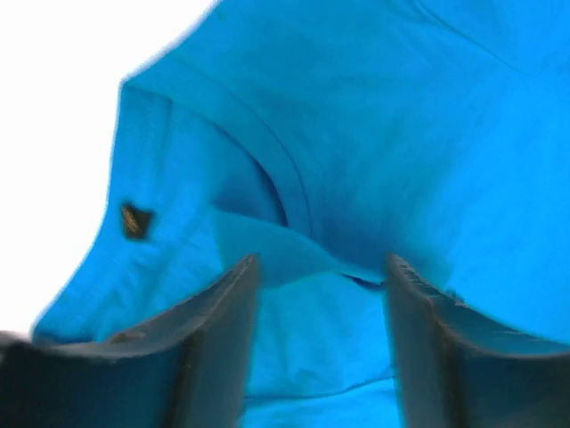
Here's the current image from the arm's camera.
1. Would you say the surface at x=546, y=307 is behind the surface at x=393, y=221, depth-wise, from the camera's view?
yes
2. Looking at this photo, what's the depth of the surface at x=314, y=276 in centimeters?
about 23.1cm
3. I need to know which is nearer the camera, the surface at x=243, y=317 or the surface at x=411, y=100.
the surface at x=243, y=317
4. Estimate depth: the surface at x=253, y=104. Report lengths in centimeters.
about 19.8cm
5. Say the depth of the surface at x=156, y=22. Report lengths in centimeters.
about 18.4cm
6. The surface at x=411, y=100 from the surface at x=243, y=317, distance in centimeters?
about 15.7cm
